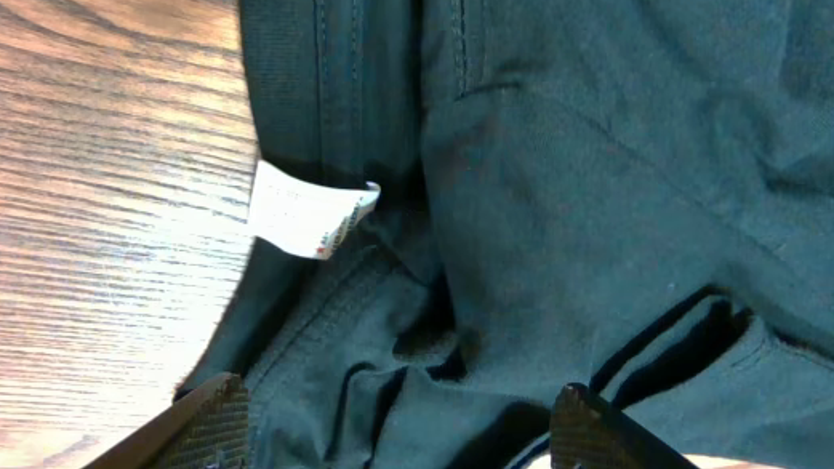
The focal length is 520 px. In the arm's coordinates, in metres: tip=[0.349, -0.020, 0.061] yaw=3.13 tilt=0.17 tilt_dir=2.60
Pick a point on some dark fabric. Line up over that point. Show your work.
Dark fabric: at (613, 98)
Where the gripper would land: (367, 218)
Error right in the picture ≈ 0.069 m
Error up in the picture ≈ 0.034 m
Picture right, in the arm's axes = (cos(yaw), sin(yaw)) = (cos(3.13), sin(3.13)) = (-1.000, 0.012)
Picture up, in the arm's axes = (-sin(yaw), cos(yaw)) = (-0.012, -1.000)
Move = error right × picture right + error up × picture up = 0.069 × (-1.000, 0.012) + 0.034 × (-0.012, -1.000) = (-0.069, -0.033) m
Target = tip + move = (0.349, -0.020) + (-0.069, -0.033) = (0.280, -0.053) m
Distance to move = √((-0.069)² + (-0.033)²) = 0.076 m
Lined up before moving (within 0.02 m)? 0.076 ≥ 0.02, so no
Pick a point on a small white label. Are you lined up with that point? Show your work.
Small white label: at (303, 215)
Where the gripper would land: (367, 218)
Error right in the picture ≈ -0.018 m
Error up in the picture ≈ 0.003 m
Picture right, in the arm's axes = (cos(yaw), sin(yaw)) = (cos(3.13), sin(3.13)) = (-1.000, 0.012)
Picture up, in the arm's axes = (-sin(yaw), cos(yaw)) = (-0.012, -1.000)
Move = error right × picture right + error up × picture up = -0.018 × (-1.000, 0.012) + 0.003 × (-0.012, -1.000) = (0.018, -0.003) m
Target = tip + move = (0.349, -0.020) + (0.018, -0.003) = (0.367, -0.023) m
Distance to move = √(0.018² + (-0.003)²) = 0.018 m
Lined up (within 0.02 m)? 0.018 < 0.02, so yes
